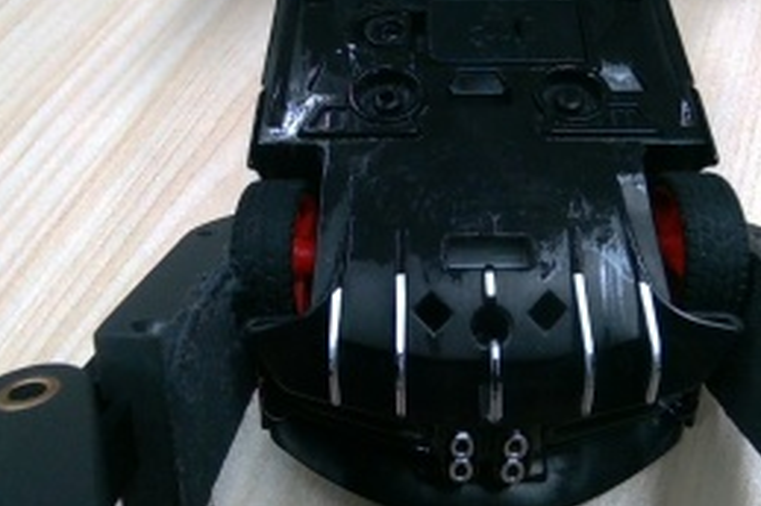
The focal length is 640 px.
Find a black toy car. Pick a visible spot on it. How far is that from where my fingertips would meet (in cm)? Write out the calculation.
Where the fingertips would meet: at (478, 248), depth: about 11.2 cm
Black toy car: at (486, 227), depth: about 7.2 cm
Forward = object depth - fingertip depth = 7.2 - 11.2 = -4.0 cm
Right of the fingertips: about -0.3 cm
Down from the fingertips: about -0.5 cm
Straight-line distance = sqrt(forward^2 + right^2 + down^2) = sqrt((-4.0)^2 + (-0.3)^2 + (-0.5)^2) = 4.0 cm
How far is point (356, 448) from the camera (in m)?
0.080
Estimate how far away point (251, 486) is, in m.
0.103
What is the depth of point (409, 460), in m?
0.078
